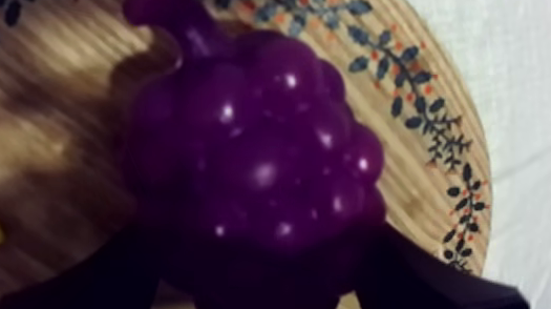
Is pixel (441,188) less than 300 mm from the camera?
Yes
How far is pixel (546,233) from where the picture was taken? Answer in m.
It's 0.238 m away.
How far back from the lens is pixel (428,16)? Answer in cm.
Around 15.6 cm.
